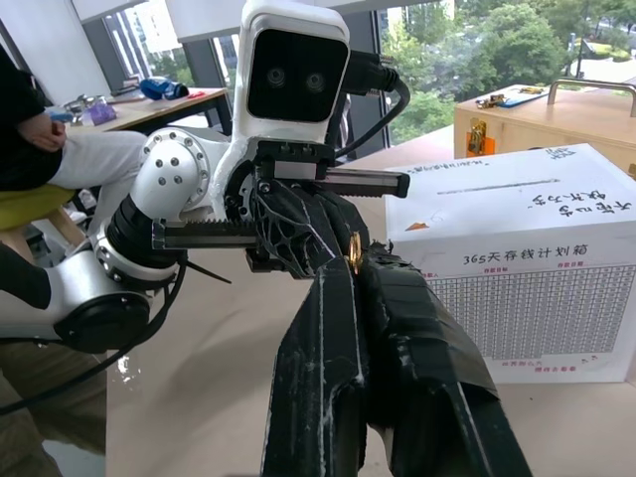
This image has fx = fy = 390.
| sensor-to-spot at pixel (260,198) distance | 6.8 inches |
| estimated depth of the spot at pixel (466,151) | 20.7 inches |
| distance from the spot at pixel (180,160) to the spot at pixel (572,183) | 10.8 inches |
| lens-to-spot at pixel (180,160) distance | 10.6 inches |
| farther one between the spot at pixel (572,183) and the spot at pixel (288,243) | the spot at pixel (572,183) |
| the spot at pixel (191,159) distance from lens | 10.6 inches |
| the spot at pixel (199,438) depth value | 12.6 inches |
